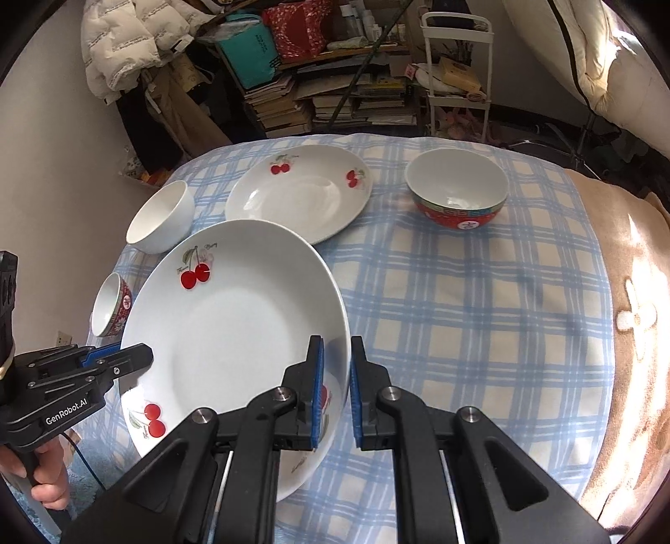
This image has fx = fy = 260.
the red patterned bowl at [459, 193] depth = 10.6 inches
the blue plaid tablecloth at [461, 314] distance from viewpoint = 8.4 inches
the spot at pixel [201, 371] camera range = 6.2 inches
closer: the spot at pixel [258, 323] or the spot at pixel [264, 426] = the spot at pixel [264, 426]
depth to the spot at pixel [190, 278] = 7.1 inches
distance camera to the spot at pixel [248, 306] = 6.7 inches
viewer distance to the spot at pixel [277, 190] = 13.5 inches
